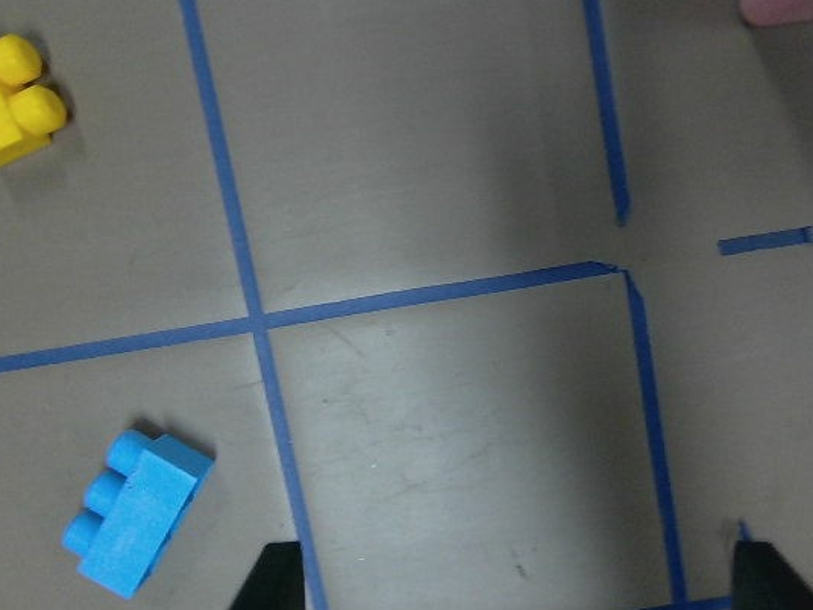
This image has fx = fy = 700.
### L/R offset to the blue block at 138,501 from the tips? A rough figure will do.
About 9 in left.

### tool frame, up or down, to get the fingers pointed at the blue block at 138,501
Go down.

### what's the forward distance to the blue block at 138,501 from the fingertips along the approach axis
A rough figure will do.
The blue block at 138,501: 10 in.

